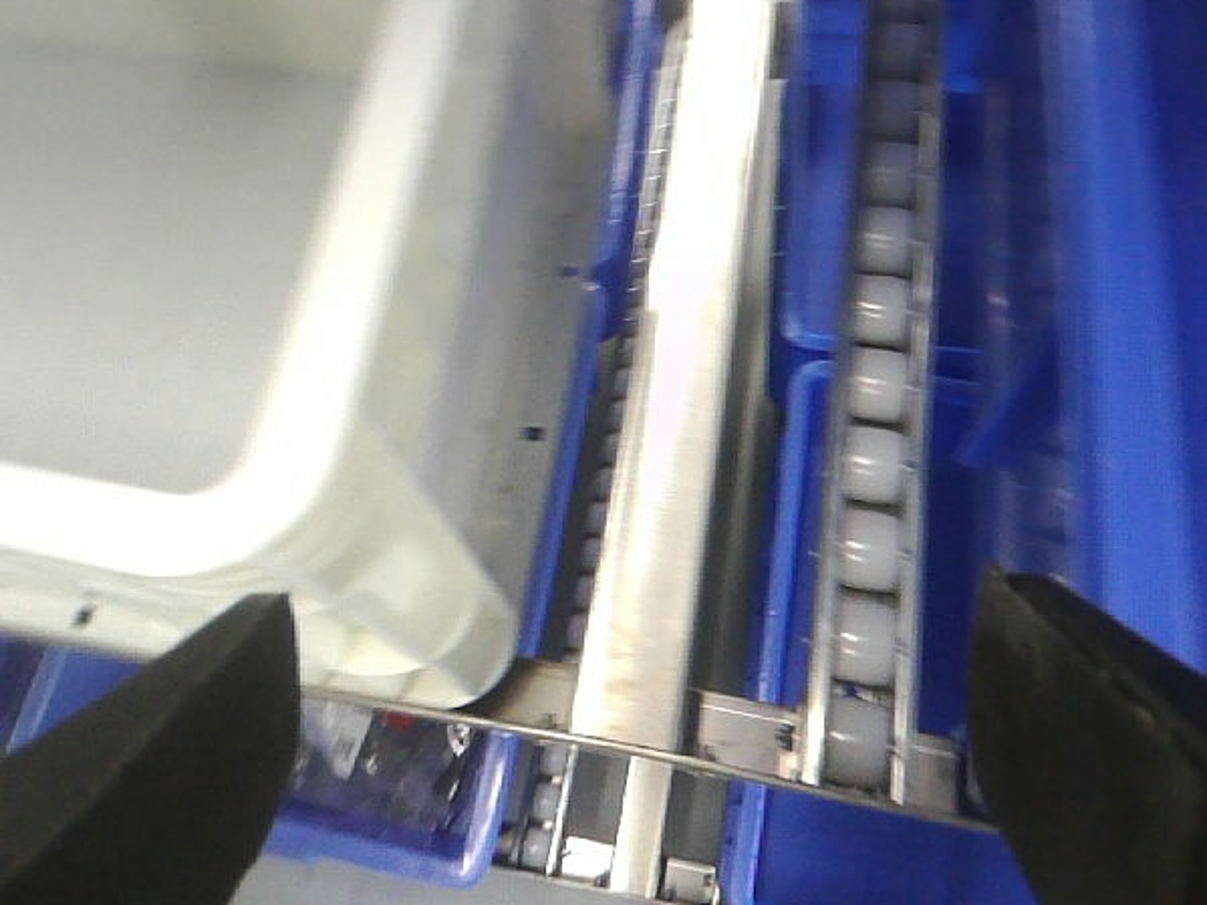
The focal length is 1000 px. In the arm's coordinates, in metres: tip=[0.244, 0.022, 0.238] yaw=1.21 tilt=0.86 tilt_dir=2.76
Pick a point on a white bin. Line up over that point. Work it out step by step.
White bin: at (289, 154)
Going straight down, the gripper lands at: (607, 825)
Offset right in the image ~ -0.148 m
Offset up in the image ~ 0.269 m
Image right, in the arm's axes = (cos(yaw), sin(yaw)) = (cos(1.21), sin(1.21)) = (0.353, 0.936)
Image up, in the arm's axes = (-sin(yaw), cos(yaw)) = (-0.936, 0.353)
Move = offset right * image right + offset up * image up = -0.148 * (0.353, 0.936) + 0.269 * (-0.936, 0.353) = (-0.304, -0.044) m
Target = tip + move = (0.244, 0.022) + (-0.304, -0.044) = (-0.060, -0.022) m
Distance to move = sqrt((-0.304)**2 + (-0.044)**2) = 0.307 m
Lined up before the move (within 0.02 m)? 0.307 >= 0.02, so no
